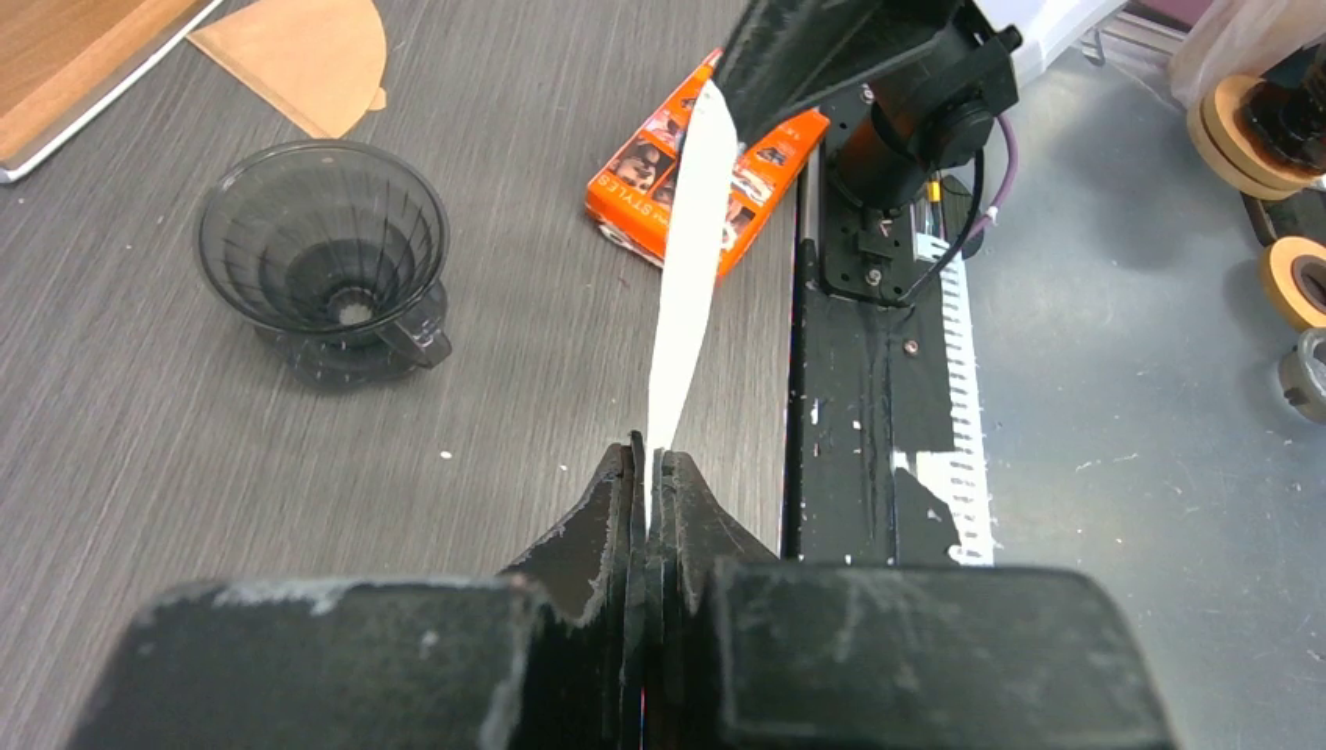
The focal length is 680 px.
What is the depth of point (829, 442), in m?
0.41
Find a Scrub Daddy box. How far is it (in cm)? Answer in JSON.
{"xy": [632, 186], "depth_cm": 42.6}
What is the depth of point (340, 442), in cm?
34.6
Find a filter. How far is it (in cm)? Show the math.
Pixel: (324, 217)
Opposite edges: (319, 140), (328, 386)
Apparent size = sqrt((328 - 319)^2 + (386 - 140)^2) = 246 px
Actual size ≈ 12.4 cm
Distance = focal length * actual size / apparent size = 680 * 12.4 / 246 = 34.3 cm
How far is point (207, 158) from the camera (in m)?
0.39
